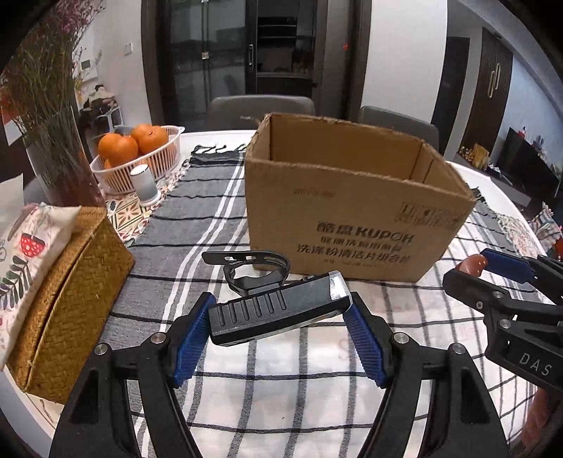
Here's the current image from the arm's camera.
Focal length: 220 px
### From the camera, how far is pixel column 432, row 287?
I'd say 251 mm.

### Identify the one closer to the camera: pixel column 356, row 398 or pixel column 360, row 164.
The closer one is pixel column 356, row 398.

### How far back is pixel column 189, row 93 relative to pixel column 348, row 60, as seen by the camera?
It's 193 mm farther away.

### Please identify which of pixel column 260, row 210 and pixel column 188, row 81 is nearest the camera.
Should be pixel column 260, row 210.

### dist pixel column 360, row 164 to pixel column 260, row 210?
Close to 187 mm.

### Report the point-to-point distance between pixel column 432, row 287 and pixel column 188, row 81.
Around 1818 mm.

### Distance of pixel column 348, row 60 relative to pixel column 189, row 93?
roughly 1204 mm

